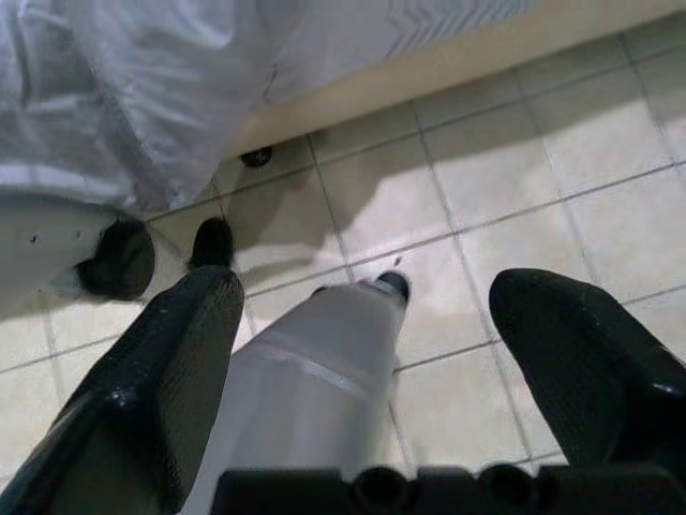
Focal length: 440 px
**Question:** Checking: how far is the point at (x=457, y=294) from my camera right now? In cm, please.
**Answer:** Its depth is about 67.3 centimetres.

**Question:** How much distance separates the camera from the point at (x=639, y=218)? In cm, please.
**Answer:** 65.7 centimetres or so.

**Question:** I'm wondering how far the point at (x=49, y=27) is from the point at (x=457, y=294). In cm, please.
**Answer:** Approximately 57.4 centimetres.

**Question:** what is the distance from camera to the point at (x=629, y=295) minus the distance to the point at (x=298, y=88)
In cm, please.
**Answer:** Close to 20.4 centimetres.

